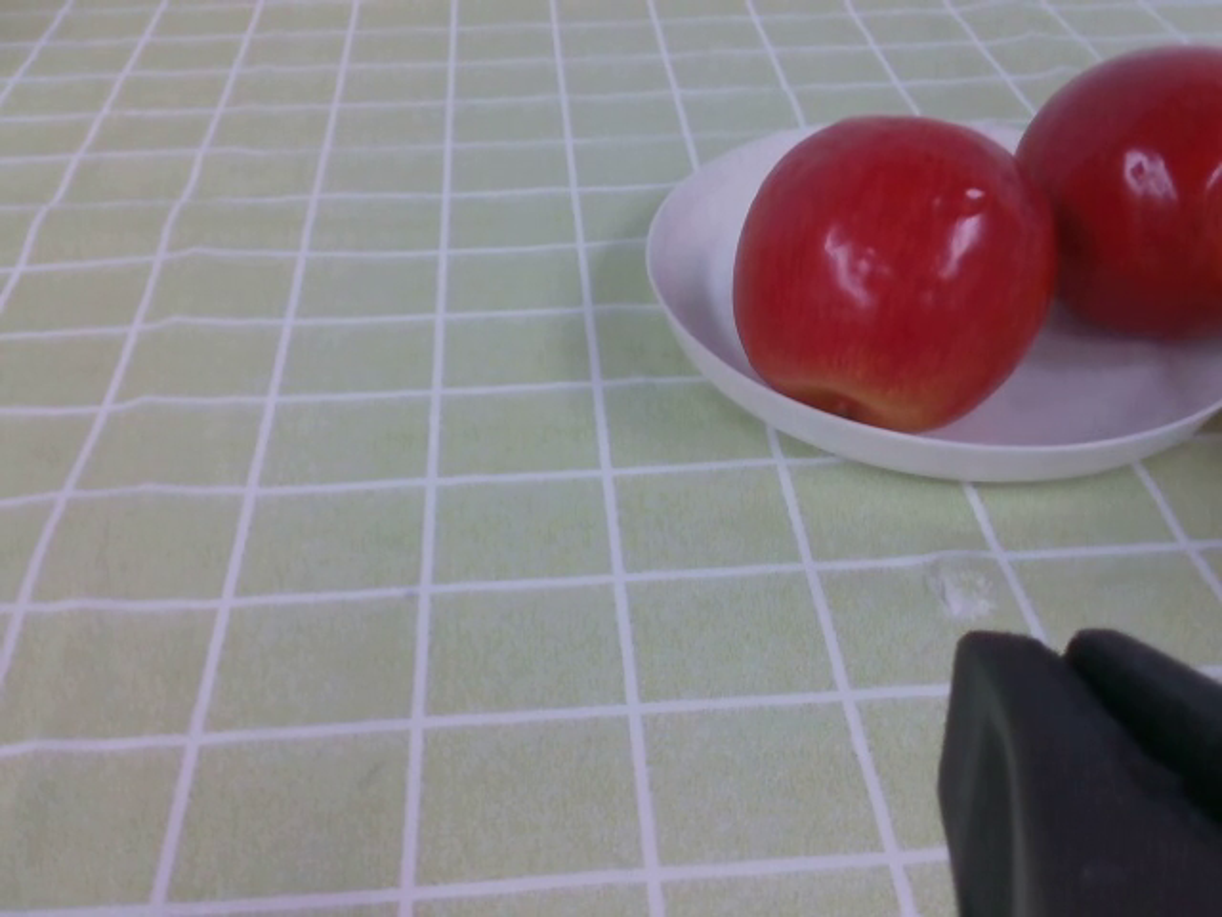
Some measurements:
**Question:** Is there more horizontal room between the white plate near (1093, 402) and the right edge of the photo than between it and the left edge?
**Answer:** no

**Question:** Compared with panning right, does panning the camera left carry more or less chance of the apple near (898, 253) blocking the middle of the view?
**Answer:** less

